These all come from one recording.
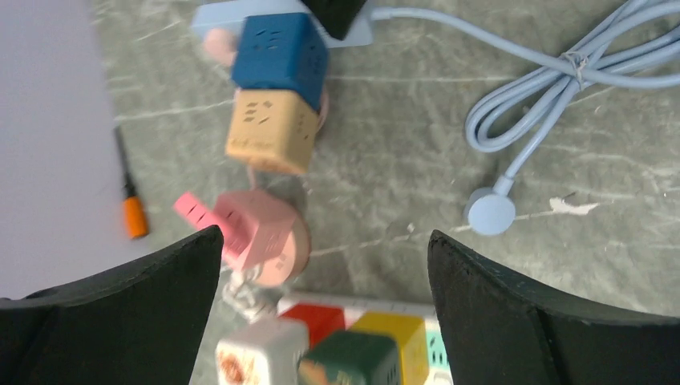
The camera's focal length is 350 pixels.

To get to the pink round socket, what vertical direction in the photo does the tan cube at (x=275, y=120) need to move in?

Up.

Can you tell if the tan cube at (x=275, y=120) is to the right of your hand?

No.

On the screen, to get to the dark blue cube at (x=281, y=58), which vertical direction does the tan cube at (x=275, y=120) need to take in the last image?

Up.

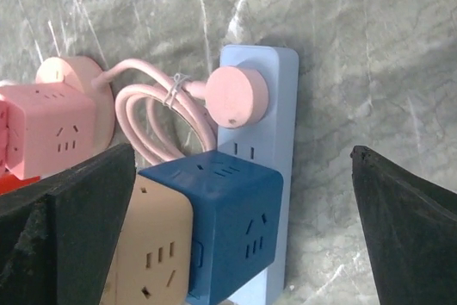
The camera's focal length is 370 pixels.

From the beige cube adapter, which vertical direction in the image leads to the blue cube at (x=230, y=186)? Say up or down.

Up.

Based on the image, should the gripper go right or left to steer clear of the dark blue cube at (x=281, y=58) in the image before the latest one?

Right.

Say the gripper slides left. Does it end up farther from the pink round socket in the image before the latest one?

No.

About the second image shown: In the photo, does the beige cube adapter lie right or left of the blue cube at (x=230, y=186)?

Left.

